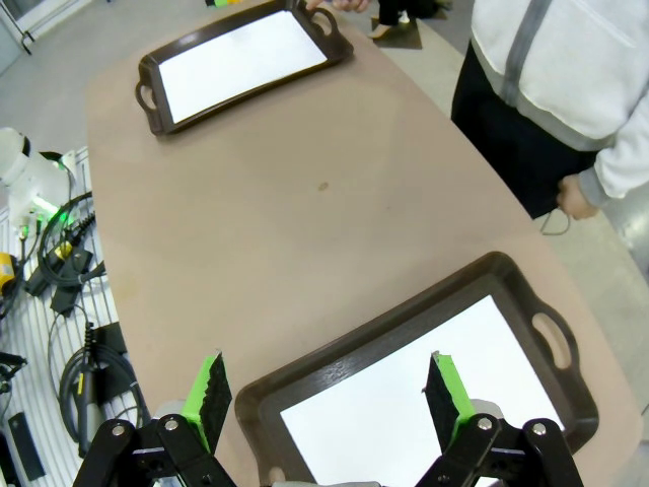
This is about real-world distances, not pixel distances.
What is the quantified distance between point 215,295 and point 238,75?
0.414 m

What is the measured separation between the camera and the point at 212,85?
615mm

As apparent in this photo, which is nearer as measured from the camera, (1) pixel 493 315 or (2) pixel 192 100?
(1) pixel 493 315

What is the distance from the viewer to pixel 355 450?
0.383 meters

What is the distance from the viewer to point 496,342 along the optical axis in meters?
0.414

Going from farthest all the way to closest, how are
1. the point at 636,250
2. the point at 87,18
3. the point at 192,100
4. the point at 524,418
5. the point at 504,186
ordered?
the point at 87,18, the point at 636,250, the point at 192,100, the point at 504,186, the point at 524,418

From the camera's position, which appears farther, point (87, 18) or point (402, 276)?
point (87, 18)

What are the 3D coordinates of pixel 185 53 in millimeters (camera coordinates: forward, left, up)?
(666, 299, 424)

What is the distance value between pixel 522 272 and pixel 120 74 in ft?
2.882

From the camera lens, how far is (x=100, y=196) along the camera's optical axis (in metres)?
0.555

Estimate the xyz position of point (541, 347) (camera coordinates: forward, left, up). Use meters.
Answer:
(0.404, -0.280, -0.124)

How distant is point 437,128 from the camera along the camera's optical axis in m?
0.543

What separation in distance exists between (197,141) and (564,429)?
2.305 feet

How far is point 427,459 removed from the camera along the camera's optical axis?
37.1cm

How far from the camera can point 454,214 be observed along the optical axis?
48.7 cm

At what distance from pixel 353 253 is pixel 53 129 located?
2453 millimetres

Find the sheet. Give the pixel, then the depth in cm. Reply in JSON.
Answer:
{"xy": [406, 411], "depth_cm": 39.5}

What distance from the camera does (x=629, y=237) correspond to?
135.5cm
